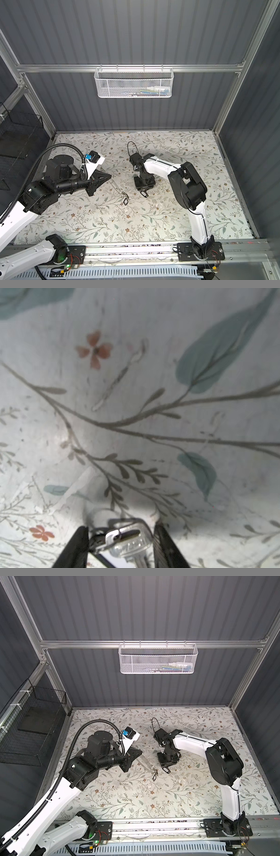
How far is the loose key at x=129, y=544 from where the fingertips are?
About 8 millimetres
